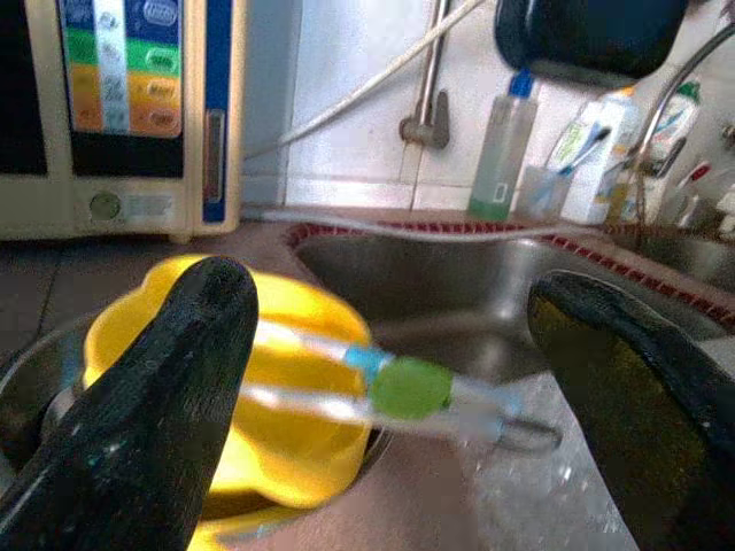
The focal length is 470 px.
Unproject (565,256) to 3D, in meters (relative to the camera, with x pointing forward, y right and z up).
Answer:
(0.612, 0.263, 0.023)

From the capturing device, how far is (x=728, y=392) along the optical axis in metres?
0.06

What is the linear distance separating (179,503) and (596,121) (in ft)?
2.44

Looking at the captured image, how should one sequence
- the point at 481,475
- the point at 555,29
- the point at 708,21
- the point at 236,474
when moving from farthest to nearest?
1. the point at 708,21
2. the point at 555,29
3. the point at 481,475
4. the point at 236,474

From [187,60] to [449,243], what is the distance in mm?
365

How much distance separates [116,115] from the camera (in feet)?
1.00

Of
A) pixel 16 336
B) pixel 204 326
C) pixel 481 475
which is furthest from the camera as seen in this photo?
pixel 16 336

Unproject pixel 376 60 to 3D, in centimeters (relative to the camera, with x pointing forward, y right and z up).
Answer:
(54.2, 0.9, 25.2)

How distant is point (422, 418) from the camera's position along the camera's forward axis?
143mm

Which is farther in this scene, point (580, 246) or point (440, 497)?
point (580, 246)

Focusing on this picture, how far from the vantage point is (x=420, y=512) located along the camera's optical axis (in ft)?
0.61

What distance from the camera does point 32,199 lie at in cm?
30.1

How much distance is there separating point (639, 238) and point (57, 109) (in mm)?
835

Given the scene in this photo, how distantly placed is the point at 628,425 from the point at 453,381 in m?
0.08

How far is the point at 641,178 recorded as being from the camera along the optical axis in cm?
78.5

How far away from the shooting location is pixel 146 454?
0.06m

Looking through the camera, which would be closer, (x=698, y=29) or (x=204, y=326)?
(x=204, y=326)

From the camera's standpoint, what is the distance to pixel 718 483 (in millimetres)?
57

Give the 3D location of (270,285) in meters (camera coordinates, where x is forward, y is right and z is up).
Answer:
(0.233, -0.049, -0.006)

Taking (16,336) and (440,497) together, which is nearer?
(440,497)

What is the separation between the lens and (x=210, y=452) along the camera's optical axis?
7.6cm

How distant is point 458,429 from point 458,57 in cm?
56.4

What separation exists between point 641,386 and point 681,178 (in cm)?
94.3
